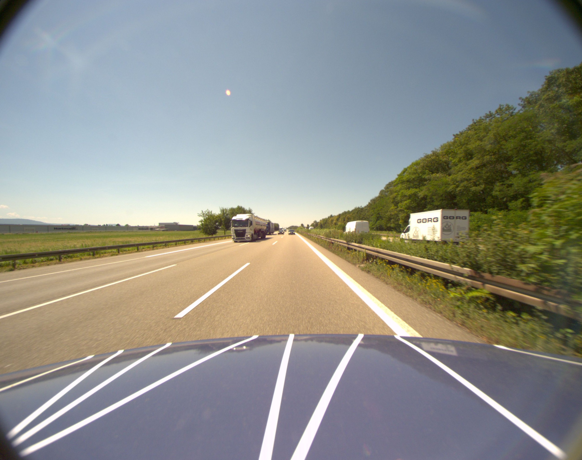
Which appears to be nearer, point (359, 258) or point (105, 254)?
point (359, 258)

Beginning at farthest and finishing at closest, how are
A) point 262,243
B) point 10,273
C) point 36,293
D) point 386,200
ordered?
point 386,200 > point 262,243 > point 10,273 > point 36,293

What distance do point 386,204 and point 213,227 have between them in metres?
51.7

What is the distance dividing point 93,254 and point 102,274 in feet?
33.6

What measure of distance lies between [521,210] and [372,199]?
51.8 m

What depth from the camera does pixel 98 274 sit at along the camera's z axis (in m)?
8.56

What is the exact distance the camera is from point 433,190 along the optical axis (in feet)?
125

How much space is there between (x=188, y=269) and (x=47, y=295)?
4065mm

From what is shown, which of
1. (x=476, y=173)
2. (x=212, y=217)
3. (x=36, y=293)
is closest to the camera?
(x=36, y=293)

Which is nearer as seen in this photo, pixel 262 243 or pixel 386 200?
pixel 262 243

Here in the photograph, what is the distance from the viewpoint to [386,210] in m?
61.6

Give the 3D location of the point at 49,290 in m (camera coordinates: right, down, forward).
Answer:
(-7.51, 1.79, 6.33)

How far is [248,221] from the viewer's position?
27.9 metres

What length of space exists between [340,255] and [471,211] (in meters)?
9.57

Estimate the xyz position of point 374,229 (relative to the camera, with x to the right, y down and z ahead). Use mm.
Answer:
(9636, -327, 23852)

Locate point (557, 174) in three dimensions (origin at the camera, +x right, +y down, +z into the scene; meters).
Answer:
(29.66, -6.43, 22.85)

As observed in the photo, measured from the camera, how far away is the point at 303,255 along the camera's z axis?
12.7m

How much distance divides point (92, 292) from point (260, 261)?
644cm

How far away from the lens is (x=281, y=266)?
923 cm

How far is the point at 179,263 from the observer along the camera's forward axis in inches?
430

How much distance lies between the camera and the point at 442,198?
40065mm

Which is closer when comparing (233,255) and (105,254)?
(233,255)

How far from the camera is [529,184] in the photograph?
27.0 m
